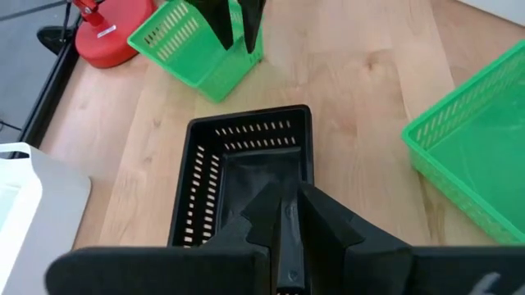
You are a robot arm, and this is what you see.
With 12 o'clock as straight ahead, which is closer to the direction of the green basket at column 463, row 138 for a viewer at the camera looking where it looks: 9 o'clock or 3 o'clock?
3 o'clock.
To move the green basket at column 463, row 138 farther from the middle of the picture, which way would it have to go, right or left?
Right.
